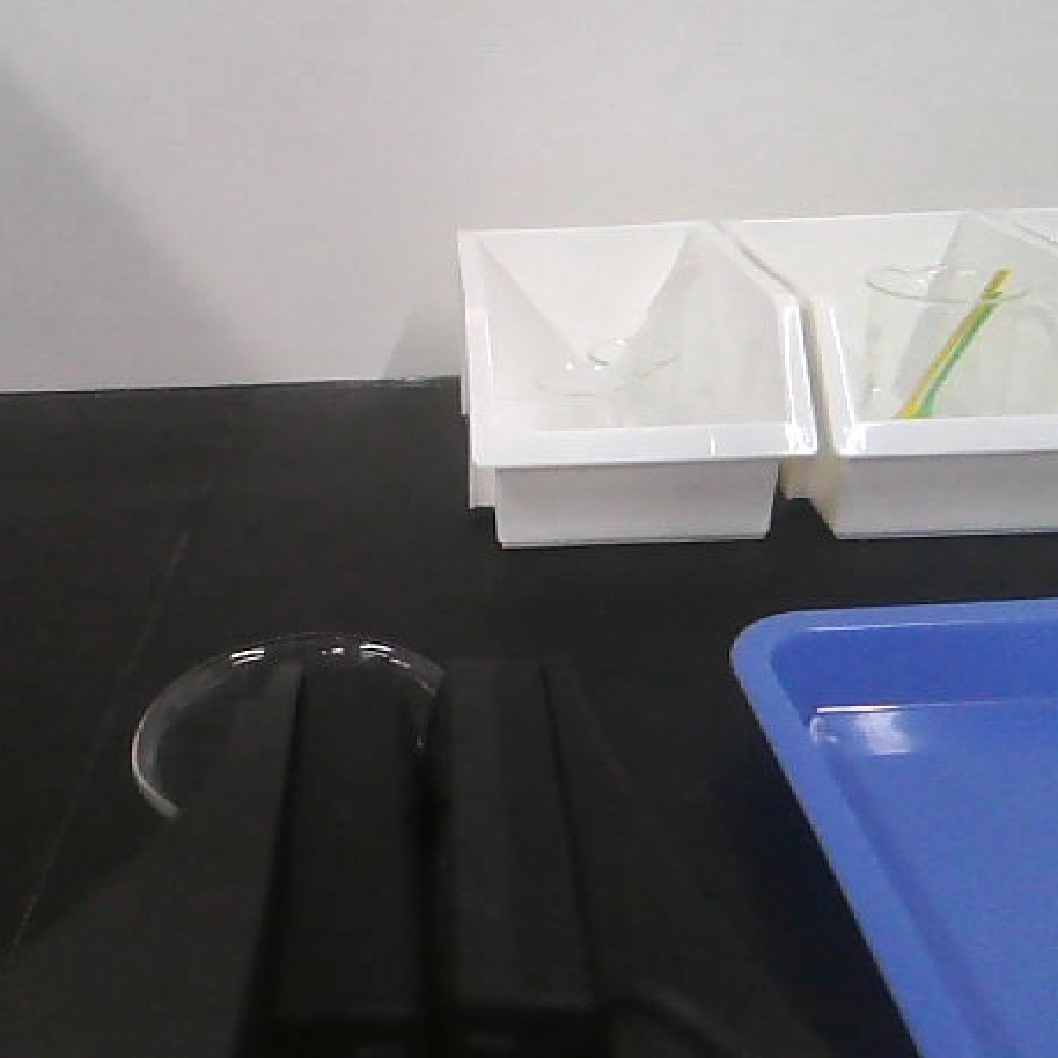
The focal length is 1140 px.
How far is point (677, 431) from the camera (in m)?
0.506
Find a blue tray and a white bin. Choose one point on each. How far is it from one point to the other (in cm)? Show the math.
Blue tray: pixel (985, 755), depth ~ 39.1 cm
White bin: pixel (635, 376), depth ~ 68.6 cm
Gap across the image ~ 16.2 cm
Depth gap = 68.6 - 39.1 = 29.5 cm
Total distance = sqrt(gap across the image**2 + depth gap**2) = sqrt(16.2**2 + 29.5**2) = 33.7 cm
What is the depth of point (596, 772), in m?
0.093
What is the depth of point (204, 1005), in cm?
6.2
